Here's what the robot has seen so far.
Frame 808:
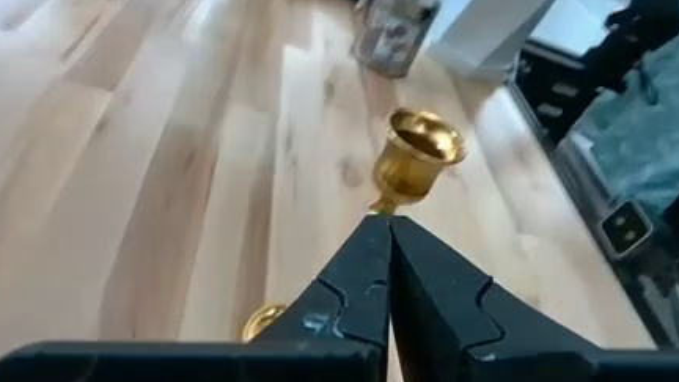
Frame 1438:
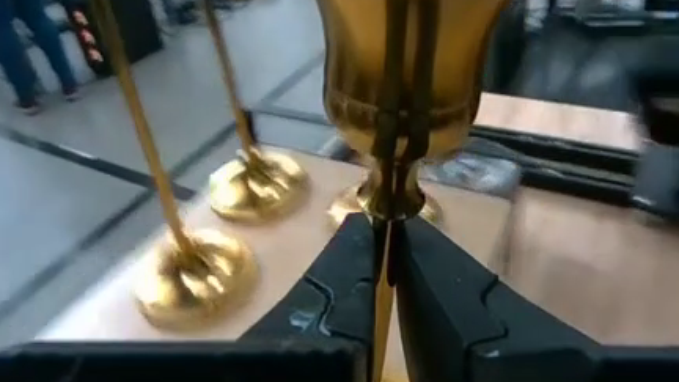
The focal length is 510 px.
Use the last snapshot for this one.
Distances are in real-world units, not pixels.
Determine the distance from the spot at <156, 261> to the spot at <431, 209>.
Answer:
0.166 meters
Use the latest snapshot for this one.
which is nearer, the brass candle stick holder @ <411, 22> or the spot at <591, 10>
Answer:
the brass candle stick holder @ <411, 22>
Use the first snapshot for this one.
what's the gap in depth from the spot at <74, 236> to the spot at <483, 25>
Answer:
0.348 meters
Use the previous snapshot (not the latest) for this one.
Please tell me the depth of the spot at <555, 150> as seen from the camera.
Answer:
0.622 meters
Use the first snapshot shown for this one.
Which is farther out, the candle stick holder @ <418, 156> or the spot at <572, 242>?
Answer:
the spot at <572, 242>
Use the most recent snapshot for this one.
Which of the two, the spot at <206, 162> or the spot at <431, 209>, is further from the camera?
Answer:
the spot at <206, 162>
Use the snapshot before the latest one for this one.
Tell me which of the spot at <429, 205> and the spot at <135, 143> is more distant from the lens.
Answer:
the spot at <429, 205>
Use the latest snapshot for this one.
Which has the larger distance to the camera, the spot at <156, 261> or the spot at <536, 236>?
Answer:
the spot at <536, 236>
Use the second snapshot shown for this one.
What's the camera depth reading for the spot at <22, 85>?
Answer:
2.529 meters
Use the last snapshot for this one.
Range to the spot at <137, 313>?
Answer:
0.285 meters
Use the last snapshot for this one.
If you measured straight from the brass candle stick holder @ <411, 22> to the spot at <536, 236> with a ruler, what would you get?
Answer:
0.470 meters
